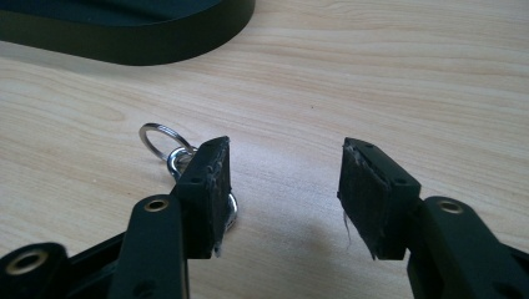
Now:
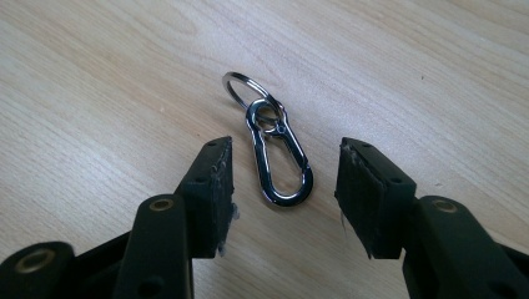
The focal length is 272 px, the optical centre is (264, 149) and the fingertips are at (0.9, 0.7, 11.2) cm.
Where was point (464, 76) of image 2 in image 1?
[343, 99]
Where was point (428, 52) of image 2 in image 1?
[310, 91]
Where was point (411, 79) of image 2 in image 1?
[303, 110]
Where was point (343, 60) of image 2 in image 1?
[246, 110]
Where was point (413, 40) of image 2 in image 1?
[296, 85]
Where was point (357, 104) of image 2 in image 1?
[262, 136]
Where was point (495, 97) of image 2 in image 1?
[373, 107]
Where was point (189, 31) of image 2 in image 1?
[118, 119]
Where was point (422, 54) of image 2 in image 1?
[306, 92]
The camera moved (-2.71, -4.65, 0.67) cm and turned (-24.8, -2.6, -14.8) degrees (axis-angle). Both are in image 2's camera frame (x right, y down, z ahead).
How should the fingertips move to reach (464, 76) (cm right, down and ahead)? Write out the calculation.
In image 1: (343, 99)
Lens distortion: small
Without the rotation = (343, 99) rotated by (24.8, 2.6, 14.8) degrees = (402, -13)
Parallax in y = -13 - 76 = -89 px
Pixels from centre = -13 - 149 = -162 px
Depth = (focal length * move down - pixels from centre * move ahead) / parallax = (272 * (-4.65) - (-162) * 0.67) / (-89) = (-1264.8 - (-108.54)) / (-89) = -1156.26 / (-89) = 13.0 cm
Right of the camera = (x - centre x) * depth / focal length = (464 - 264) * 13.0 / 272 = 9.6 cm
Down from the camera = (y - centre y) * depth / focal length = (76 - 149) * 13.0 / 272 = -3.5 cm
From the fingertips = (right, down, depth) - fingertips = (9.6, -3.5, 13.0) - (0.9, 0.7, 11.2) = (8.7, -4.2, 1.8) cm
Would closing now pinch that exact spot? no
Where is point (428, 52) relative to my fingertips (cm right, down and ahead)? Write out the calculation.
In image 1: (310, 91)
Lens distortion: small
Without the rotation = (310, 91) rotated by (24.8, 2.6, 14.8) degrees = (368, -34)
Parallax in y = -34 - 52 = -86 px
Pixels from centre = -34 - 149 = -183 px
Depth = (focal length * move down - pixels from centre * move ahead) / parallax = (272 * (-4.65) - (-183) * 0.67) / (-86) = (-1264.8 - (-122.61)) / (-86) = -1142.19 / (-86) = 13.3 cm
Right of the camera = (x - centre x) * depth / focal length = (428 - 264) * 13.3 / 272 = 8.0 cm
Down from the camera = (y - centre y) * depth / focal length = (52 - 149) * 13.3 / 272 = -4.7 cm
From the fingertips = (right, down, depth) - fingertips = (8.0, -4.7, 13.3) - (0.9, 0.7, 11.2) = (7.1, -5.4, 2.1) cm
Would closing now pinch that exact spot? no
